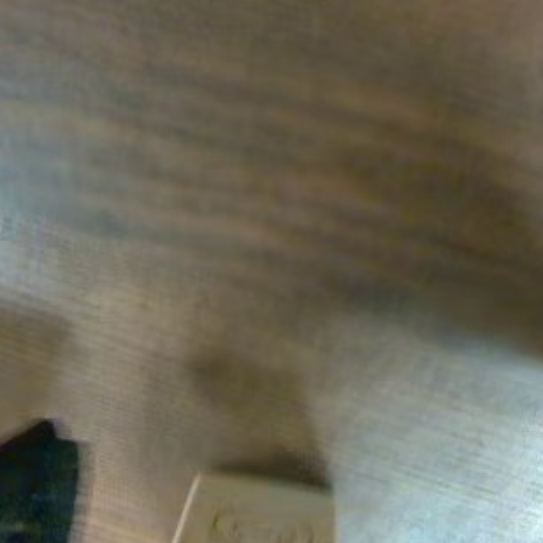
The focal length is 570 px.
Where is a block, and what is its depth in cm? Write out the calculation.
Pixel: (257, 521)
Endpoints: (181, 518), (333, 518)
Apparent size = 333 - 181 = 152 px
Real size ≈ 3.0 cm
Depth = focal length · real size / apparent size = 570 · 3.0 / 152 = 11.2 cm
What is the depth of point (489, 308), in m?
0.108
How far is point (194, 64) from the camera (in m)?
0.097
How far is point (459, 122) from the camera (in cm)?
9.9
